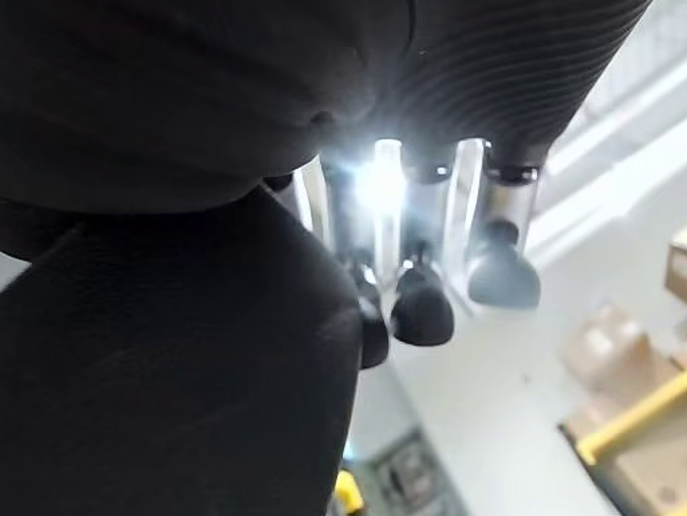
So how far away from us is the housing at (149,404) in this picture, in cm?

4.9

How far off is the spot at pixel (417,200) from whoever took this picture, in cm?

11.0

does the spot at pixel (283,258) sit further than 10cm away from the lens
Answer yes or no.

no

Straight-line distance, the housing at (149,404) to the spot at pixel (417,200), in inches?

3.2

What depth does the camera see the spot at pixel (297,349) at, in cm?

6.3

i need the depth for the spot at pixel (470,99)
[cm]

7.2

